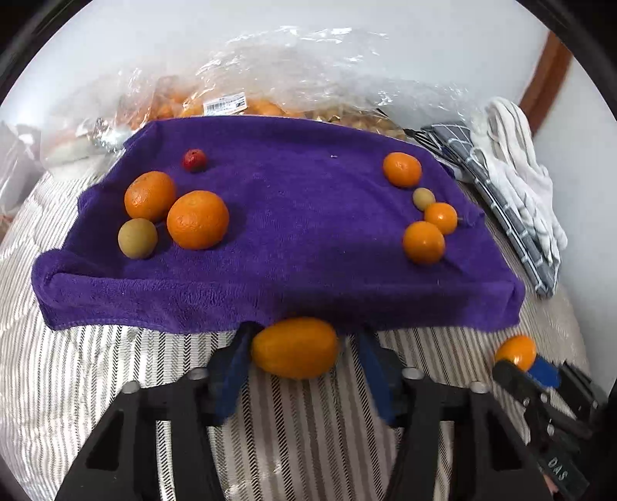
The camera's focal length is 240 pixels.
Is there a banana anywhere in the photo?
No, there is no banana in the photo.

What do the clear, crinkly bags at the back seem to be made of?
They seem to be made of thin transparent plastic.

How much distance separates the camera from the greenish round fruit @ (137,237)? Tell me briefly.
Maybe 11.6 centimeters.

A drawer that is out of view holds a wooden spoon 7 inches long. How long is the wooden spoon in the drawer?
The wooden spoon is 7 inches long.

For this image, is the camera closer to the oval orange kumquat @ (295,347) or not, when compared with the purple towel @ (293,208)? (yes/no)
Yes.

Point (151,139) and point (499,240): which one is nearer to the camera? Answer in a sentence.
The closer one is point (151,139).

nearer the camera? the small red fruit @ (194,160) or point (118,170)
Answer in a sentence.
It looks like point (118,170) is nearer.

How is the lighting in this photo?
The scene is lit well enough to show the objects and their colours clearly.

